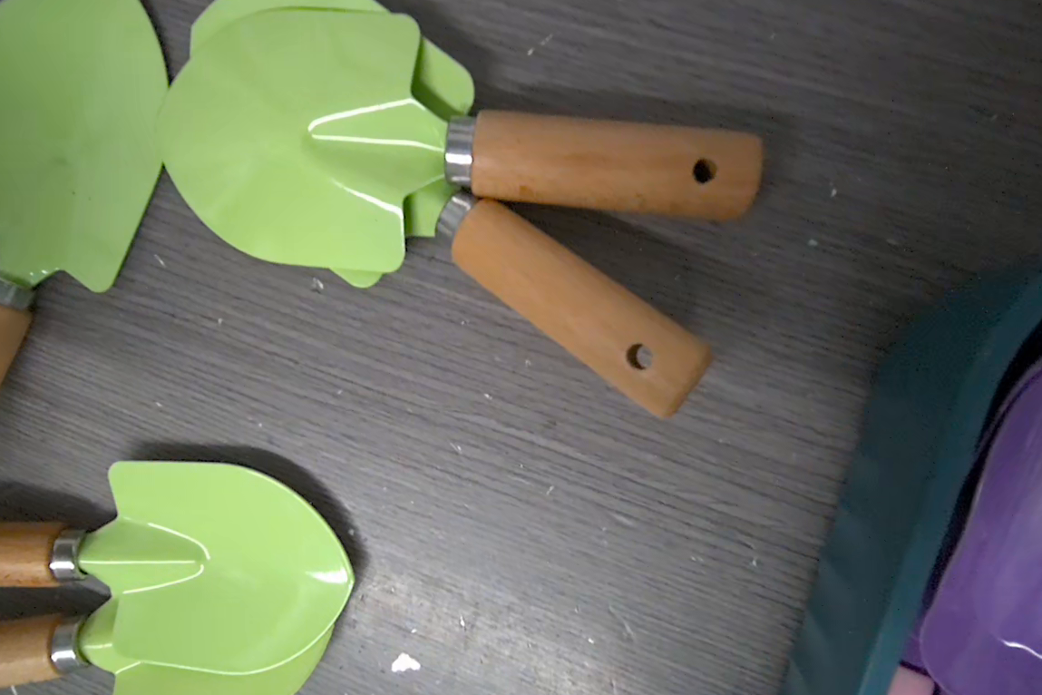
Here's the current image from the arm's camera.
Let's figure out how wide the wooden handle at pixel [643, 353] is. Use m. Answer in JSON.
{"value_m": 0.022}
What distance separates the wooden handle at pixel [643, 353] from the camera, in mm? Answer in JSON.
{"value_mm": 163}
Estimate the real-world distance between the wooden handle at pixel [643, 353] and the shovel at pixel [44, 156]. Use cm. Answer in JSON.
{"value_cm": 21.7}
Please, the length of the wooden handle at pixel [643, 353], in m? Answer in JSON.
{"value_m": 0.078}
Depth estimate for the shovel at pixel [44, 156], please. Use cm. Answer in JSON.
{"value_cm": 21.8}
